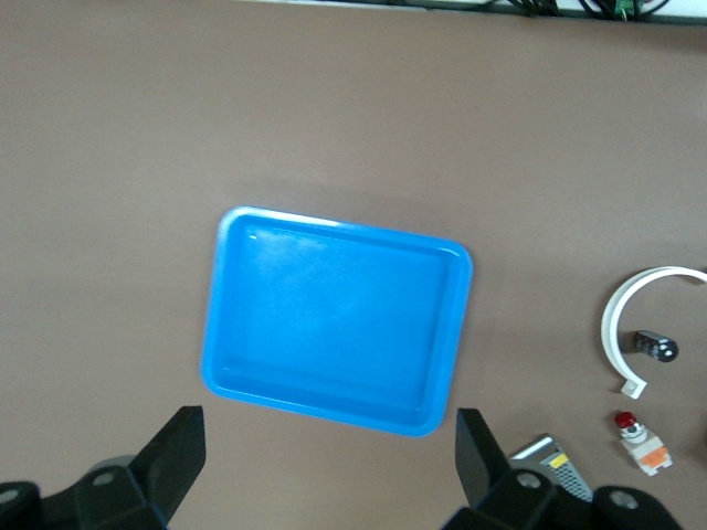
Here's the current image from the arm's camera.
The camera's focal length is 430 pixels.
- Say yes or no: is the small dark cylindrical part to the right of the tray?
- Yes, it is to the right of the tray.
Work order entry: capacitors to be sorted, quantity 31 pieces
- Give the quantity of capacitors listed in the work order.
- 31 pieces
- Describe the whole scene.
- An empty blue rectangular tray lies on a plain brownish surface. To its right are a white curved piece, a small dark cylindrical part, a small white item with a red top and an orange patch, and a grey perforated item with a yellow mark. Two black gripper fingers reach in from the bottom edge, and some dark cables show at the top.
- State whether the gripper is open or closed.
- Open
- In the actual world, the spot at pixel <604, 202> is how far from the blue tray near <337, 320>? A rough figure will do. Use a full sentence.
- The estimated distance from the blue tray near <337, 320> to the spot at pixel <604, 202> is 15 in.
